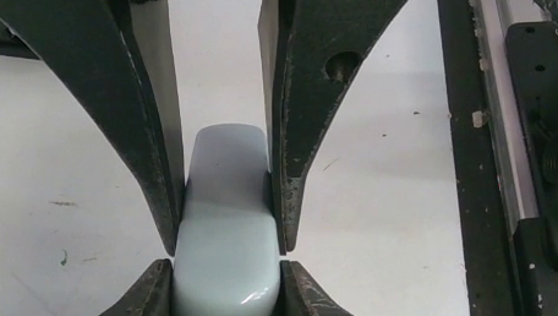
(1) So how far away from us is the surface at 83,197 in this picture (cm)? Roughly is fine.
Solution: The depth is 37 centimeters.
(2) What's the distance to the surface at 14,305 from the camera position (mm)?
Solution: Estimated at 316 millimeters.
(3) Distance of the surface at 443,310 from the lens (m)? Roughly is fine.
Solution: Maybe 0.29 meters.
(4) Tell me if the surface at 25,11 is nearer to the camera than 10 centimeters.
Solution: Yes.
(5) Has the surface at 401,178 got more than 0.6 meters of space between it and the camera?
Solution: No.
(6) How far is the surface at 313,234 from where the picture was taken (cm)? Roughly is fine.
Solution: Around 33 centimeters.
